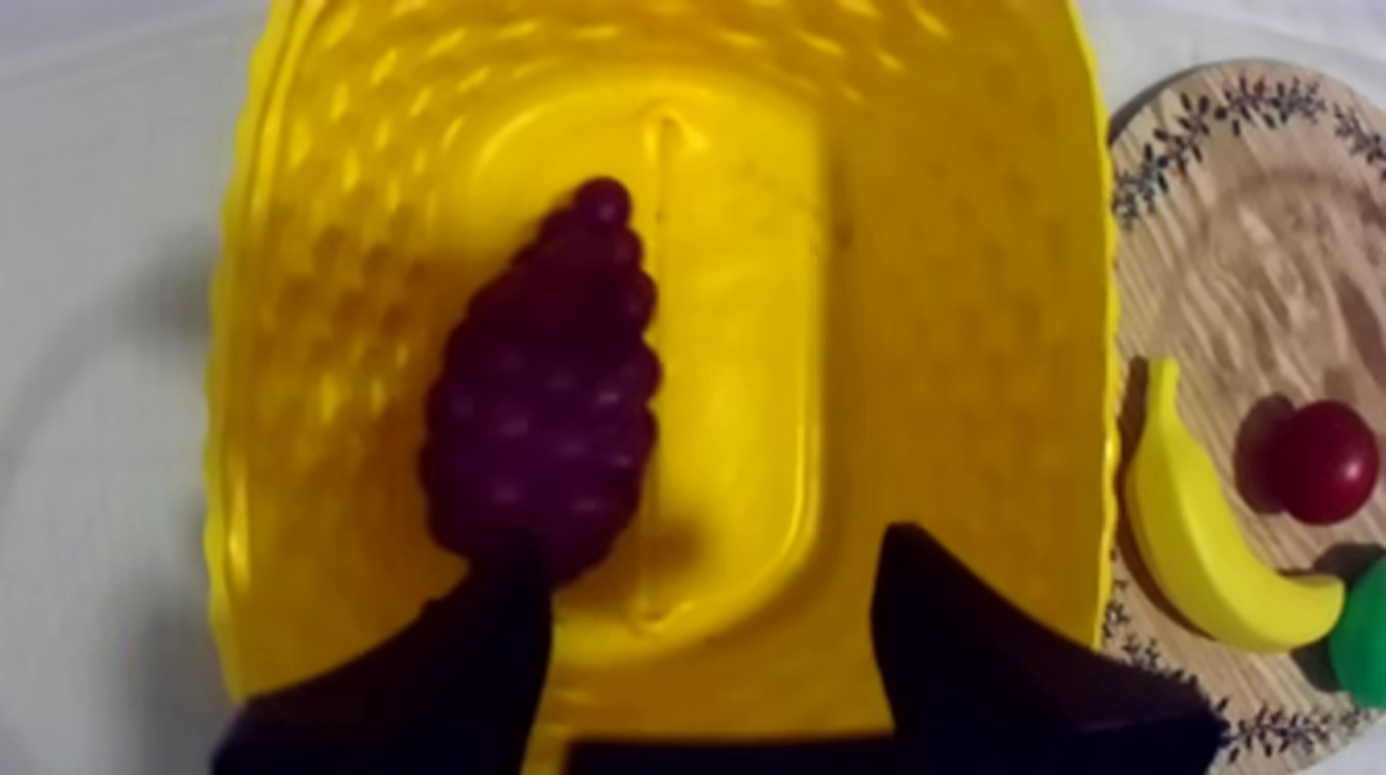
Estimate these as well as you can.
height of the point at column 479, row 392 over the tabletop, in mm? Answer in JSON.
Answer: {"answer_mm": 55}
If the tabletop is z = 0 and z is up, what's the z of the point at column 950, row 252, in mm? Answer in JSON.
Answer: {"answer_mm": 53}
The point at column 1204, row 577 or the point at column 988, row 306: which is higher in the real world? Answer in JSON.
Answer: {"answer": "point at column 988, row 306"}
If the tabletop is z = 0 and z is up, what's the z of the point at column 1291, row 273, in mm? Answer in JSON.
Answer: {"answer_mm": 0}
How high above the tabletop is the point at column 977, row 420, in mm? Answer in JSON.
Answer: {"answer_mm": 65}
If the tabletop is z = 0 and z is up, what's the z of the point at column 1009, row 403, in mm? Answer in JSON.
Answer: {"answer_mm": 79}
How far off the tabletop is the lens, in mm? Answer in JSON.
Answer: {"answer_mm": 261}
